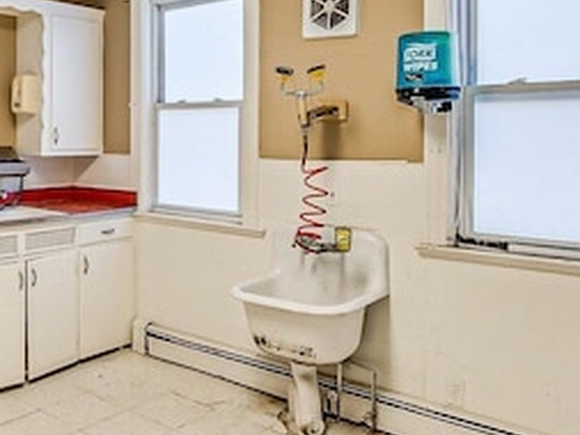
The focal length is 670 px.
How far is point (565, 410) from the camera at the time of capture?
9.96ft

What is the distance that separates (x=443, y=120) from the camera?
10.3ft

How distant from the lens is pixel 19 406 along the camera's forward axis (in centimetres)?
337

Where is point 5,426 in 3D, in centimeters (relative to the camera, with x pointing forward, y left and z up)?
(313, 137, -101)

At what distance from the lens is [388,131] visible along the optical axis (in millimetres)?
3315

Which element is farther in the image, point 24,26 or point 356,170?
point 24,26

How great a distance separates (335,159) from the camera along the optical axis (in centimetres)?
347

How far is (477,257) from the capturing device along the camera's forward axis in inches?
124

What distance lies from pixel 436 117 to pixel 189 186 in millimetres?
1656

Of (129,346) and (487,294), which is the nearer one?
(487,294)

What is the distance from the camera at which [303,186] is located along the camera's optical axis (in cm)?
358

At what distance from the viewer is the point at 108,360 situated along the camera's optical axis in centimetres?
411

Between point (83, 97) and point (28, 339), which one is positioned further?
point (83, 97)

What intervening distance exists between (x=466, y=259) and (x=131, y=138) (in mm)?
2193

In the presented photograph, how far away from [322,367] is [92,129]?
2.16m

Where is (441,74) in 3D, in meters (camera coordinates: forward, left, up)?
(2.93, -0.61, 0.61)

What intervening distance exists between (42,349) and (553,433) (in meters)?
2.50

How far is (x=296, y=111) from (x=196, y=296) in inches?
50.9

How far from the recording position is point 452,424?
10.7 ft

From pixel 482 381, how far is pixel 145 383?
174 centimetres

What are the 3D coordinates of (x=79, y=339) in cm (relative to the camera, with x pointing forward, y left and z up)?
(394, 128, -73)
